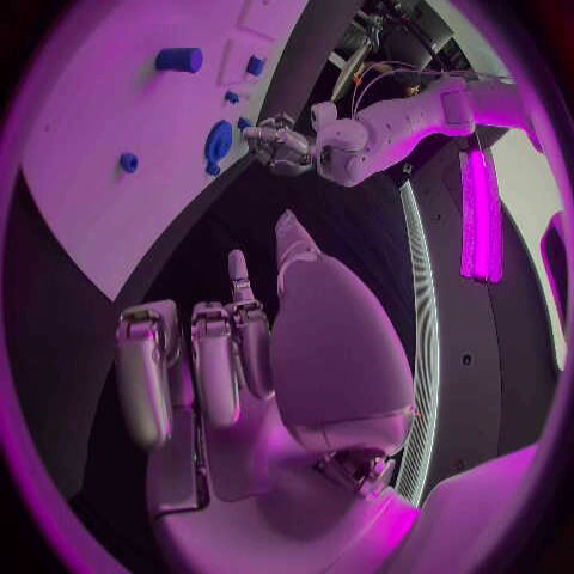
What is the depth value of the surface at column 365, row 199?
142cm.
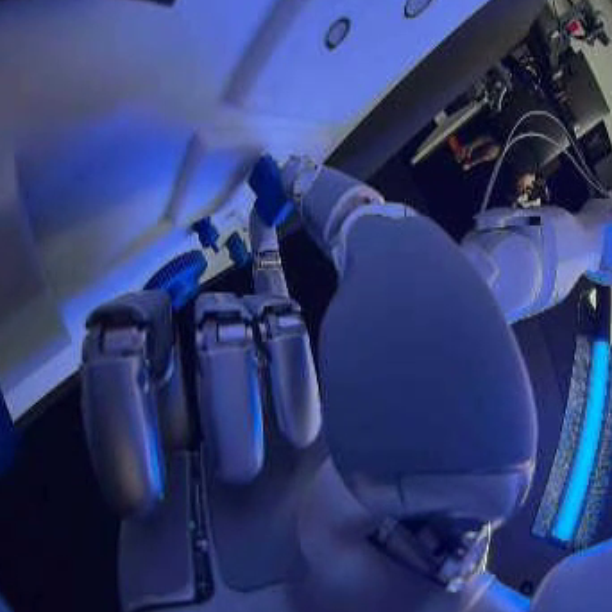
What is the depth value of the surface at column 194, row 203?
11cm.
